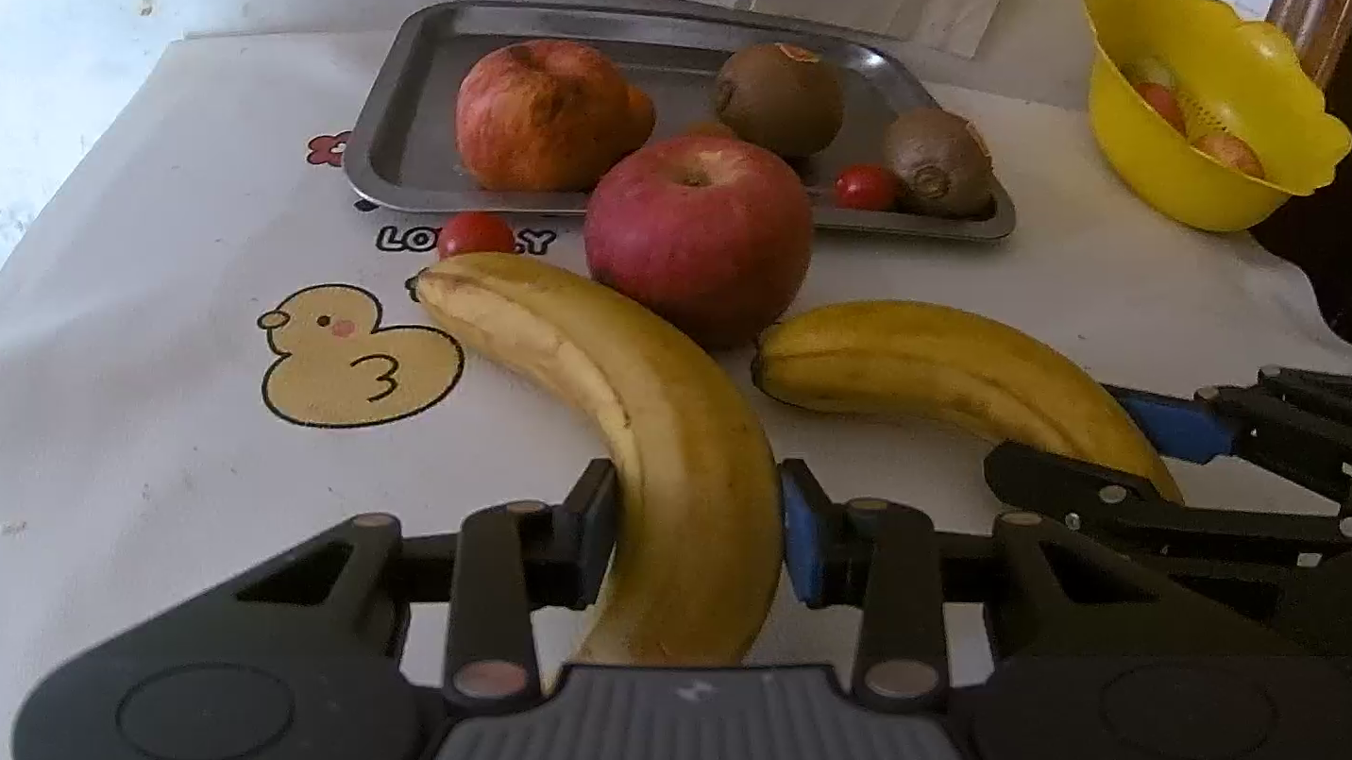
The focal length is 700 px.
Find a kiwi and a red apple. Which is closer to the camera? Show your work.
Kiwi: pixel (776, 92), depth ≈ 30.3 cm
Red apple: pixel (698, 228), depth ≈ 19.4 cm
Compare the depths: 19.4 < 30.3
Closer: red apple
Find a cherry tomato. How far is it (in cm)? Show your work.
Position in the image: (466, 233)
Edges: (438, 237), (511, 229)
Apparent span = √((511 − 438)² + (237 − 229)²) = 73 px
Actual span ≈ 2.5 cm
Distance = focal length × actual span / apparent span = 700 × 2.5 / 73 = 24.0 cm
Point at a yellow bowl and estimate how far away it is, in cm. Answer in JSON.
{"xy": [1243, 84], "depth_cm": 41.0}
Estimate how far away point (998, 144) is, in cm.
40.5
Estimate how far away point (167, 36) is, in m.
0.33
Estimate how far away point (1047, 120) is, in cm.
45.7
